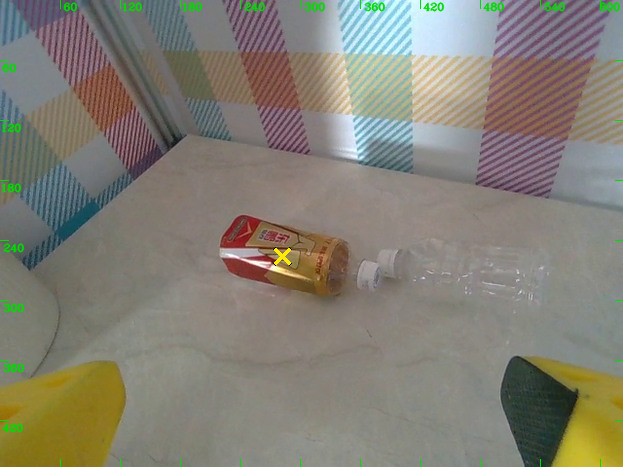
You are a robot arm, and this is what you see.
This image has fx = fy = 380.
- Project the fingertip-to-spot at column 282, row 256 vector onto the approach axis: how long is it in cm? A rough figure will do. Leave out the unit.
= 29
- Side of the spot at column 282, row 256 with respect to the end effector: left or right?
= left
